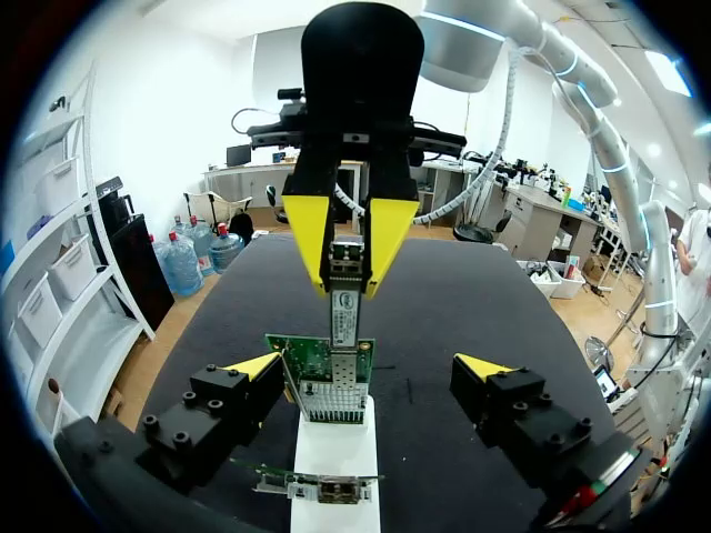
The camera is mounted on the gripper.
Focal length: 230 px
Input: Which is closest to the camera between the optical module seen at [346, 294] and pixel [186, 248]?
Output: optical module seen at [346, 294]
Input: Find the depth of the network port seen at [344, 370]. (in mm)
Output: 144
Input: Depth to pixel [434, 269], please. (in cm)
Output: 47.6
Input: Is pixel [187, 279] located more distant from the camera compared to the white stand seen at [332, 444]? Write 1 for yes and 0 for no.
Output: 1
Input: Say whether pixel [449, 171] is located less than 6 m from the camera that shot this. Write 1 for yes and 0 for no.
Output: 1
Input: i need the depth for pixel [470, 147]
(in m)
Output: 2.361
